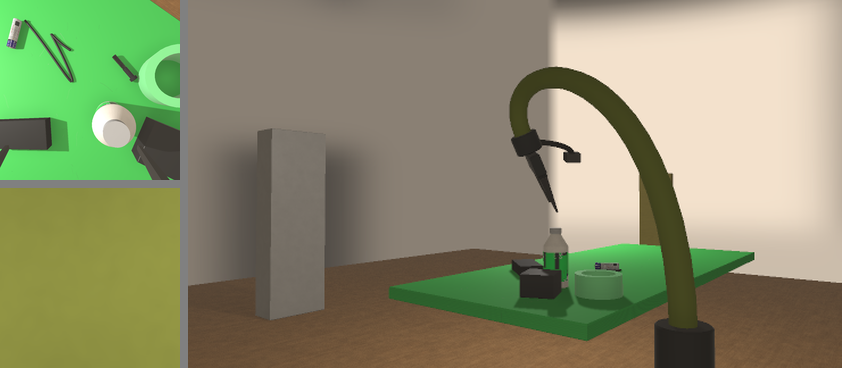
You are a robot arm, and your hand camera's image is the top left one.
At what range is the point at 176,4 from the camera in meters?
0.90

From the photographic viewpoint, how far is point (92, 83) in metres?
0.31

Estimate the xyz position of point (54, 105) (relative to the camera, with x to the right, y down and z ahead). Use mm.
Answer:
(-87, 38, 313)

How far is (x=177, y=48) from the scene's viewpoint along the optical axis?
0.819ft

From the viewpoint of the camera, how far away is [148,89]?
251 mm

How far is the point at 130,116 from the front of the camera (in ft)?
0.64

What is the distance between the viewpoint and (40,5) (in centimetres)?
32.5

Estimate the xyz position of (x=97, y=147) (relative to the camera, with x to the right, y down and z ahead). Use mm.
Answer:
(14, 127, 302)

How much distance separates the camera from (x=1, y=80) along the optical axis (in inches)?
12.90

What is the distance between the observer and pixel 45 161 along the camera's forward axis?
1.020 ft

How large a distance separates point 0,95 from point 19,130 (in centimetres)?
11.5

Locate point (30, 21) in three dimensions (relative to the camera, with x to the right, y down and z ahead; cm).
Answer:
(-15.2, -17.4, 32.6)

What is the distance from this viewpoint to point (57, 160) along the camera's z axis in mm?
309

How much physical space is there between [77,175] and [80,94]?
181 mm
